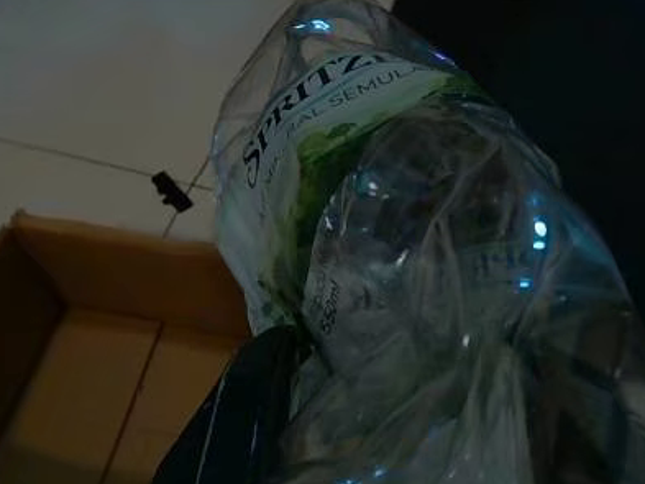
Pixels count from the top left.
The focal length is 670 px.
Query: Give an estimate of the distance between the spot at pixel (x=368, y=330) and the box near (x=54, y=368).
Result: I'd say 0.806 metres.
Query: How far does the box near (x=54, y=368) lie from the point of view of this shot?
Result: Looks like 0.803 metres.
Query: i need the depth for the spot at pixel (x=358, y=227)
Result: The depth is 0.082 metres.
